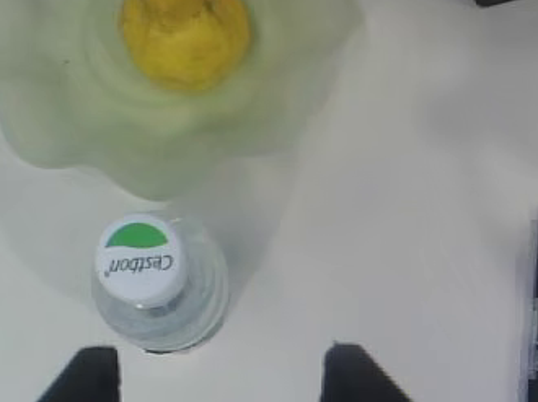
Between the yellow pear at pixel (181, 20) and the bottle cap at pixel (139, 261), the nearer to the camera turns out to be the bottle cap.
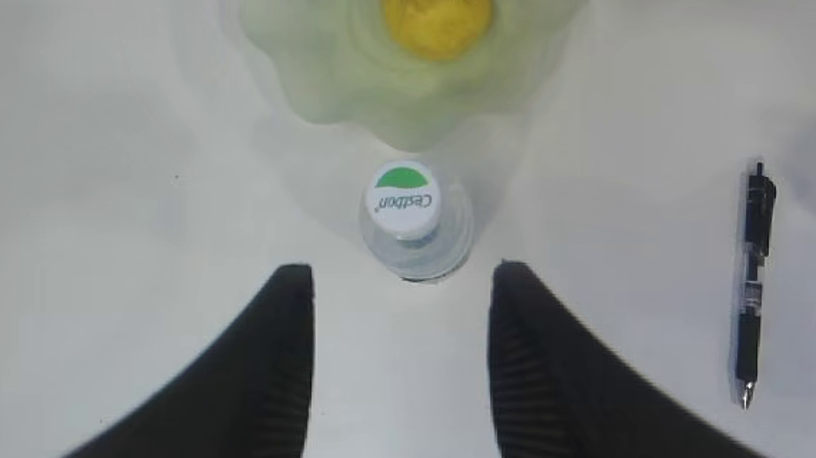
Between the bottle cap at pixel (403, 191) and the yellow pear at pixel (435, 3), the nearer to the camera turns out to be the bottle cap.
